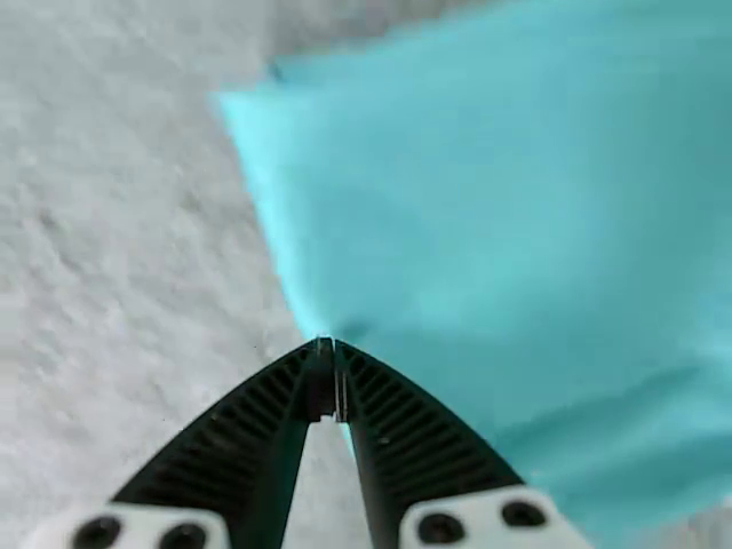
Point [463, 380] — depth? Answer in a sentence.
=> Point [463, 380] appears at a camera distance of 6.3 inches.
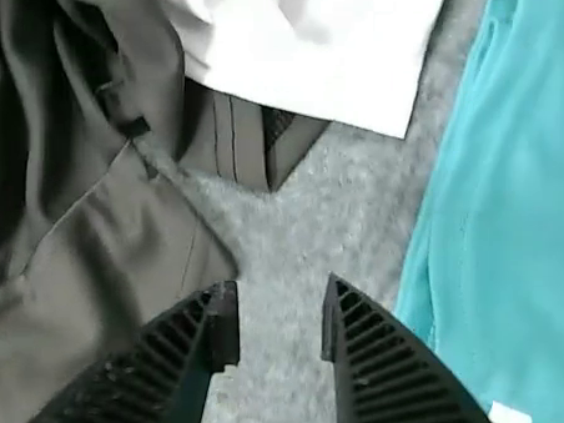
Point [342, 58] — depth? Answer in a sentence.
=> Point [342, 58] appears at a camera distance of 7.4 inches.
